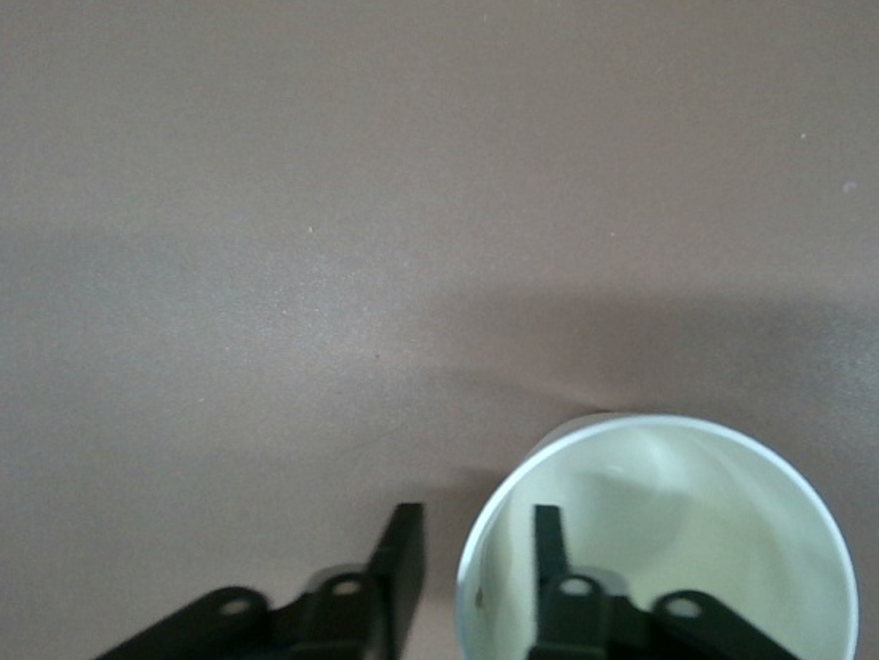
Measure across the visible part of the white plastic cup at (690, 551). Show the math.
True size ≈ 7.5 cm
Edges: (461, 564), (844, 544)
Apparent size = √((844 - 461)² + (564 - 544)²) = 384 px
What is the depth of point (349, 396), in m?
0.203
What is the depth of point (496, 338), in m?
0.202
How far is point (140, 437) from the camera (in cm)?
20.5
